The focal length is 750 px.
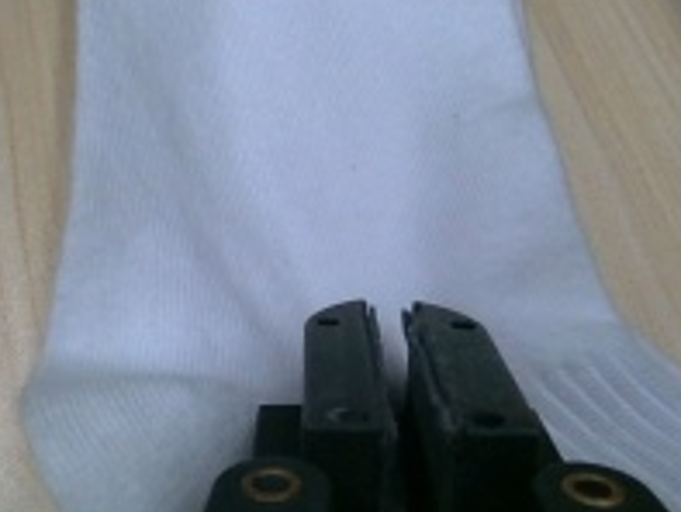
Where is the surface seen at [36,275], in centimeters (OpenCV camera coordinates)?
(-4.7, 0.3, 11.5)

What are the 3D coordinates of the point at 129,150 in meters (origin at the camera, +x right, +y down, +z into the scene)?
(-0.031, -0.015, 0.111)

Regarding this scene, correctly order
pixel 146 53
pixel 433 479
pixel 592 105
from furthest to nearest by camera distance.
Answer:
pixel 592 105 → pixel 146 53 → pixel 433 479

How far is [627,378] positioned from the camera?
0.098 meters

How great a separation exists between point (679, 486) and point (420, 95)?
7.1cm

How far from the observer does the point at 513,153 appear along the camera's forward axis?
118mm

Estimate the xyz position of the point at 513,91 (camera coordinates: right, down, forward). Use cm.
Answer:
(2.9, -2.7, 12.9)

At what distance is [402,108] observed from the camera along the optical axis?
0.124 meters

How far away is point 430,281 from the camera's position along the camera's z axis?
4.05 inches

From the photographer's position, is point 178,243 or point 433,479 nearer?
point 433,479

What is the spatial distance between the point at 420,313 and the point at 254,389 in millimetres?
23

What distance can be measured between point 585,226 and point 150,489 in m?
0.082

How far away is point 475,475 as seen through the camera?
0.229ft

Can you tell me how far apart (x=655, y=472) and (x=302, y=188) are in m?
0.061

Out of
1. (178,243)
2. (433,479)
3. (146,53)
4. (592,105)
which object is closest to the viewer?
(433,479)

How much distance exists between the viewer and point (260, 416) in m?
0.086

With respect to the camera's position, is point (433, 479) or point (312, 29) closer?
point (433, 479)

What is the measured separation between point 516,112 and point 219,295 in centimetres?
5.9

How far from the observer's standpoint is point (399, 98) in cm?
12.5

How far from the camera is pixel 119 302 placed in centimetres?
9.6

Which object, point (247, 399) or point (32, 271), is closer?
point (247, 399)

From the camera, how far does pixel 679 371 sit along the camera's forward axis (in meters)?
0.106

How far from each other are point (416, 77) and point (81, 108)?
0.055 metres
